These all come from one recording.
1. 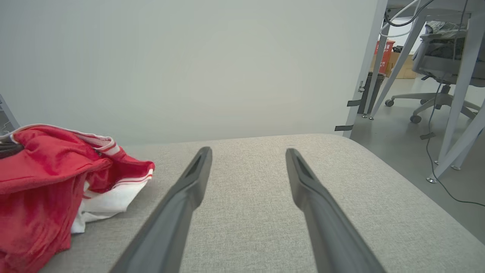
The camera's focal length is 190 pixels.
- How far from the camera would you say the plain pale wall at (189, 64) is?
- 51.9 cm
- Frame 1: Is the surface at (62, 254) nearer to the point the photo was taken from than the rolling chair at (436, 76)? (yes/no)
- yes
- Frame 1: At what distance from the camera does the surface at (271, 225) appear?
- 23.0 cm
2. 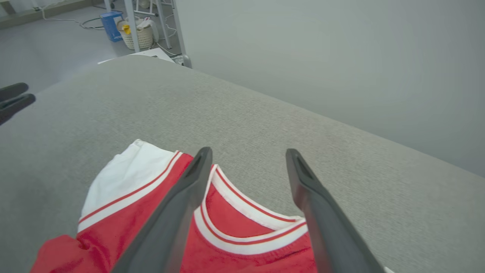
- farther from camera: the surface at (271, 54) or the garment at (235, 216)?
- the surface at (271, 54)
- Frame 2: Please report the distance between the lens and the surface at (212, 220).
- 22.4 cm
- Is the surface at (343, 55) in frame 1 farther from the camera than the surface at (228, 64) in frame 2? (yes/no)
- no
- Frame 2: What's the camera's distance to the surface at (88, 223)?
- 21.3 cm
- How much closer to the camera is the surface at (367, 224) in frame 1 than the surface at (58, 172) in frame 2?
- 4.3 cm
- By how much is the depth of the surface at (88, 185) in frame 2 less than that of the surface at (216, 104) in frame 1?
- 31.3 cm
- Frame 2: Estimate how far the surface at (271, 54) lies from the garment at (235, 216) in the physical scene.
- 48.2 cm
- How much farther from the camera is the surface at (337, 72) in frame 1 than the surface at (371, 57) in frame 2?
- 12.9 cm
